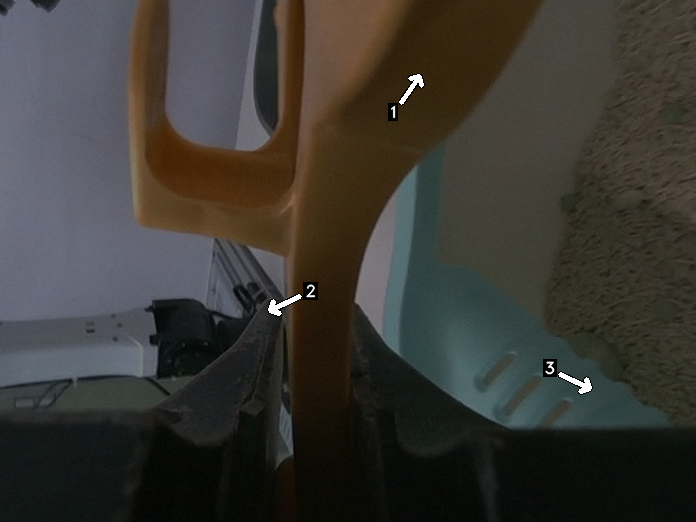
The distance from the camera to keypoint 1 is 0.061 meters.
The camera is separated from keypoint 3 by 0.181 meters.
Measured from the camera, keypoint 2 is 0.132 meters away.
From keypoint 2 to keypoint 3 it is 0.115 meters.
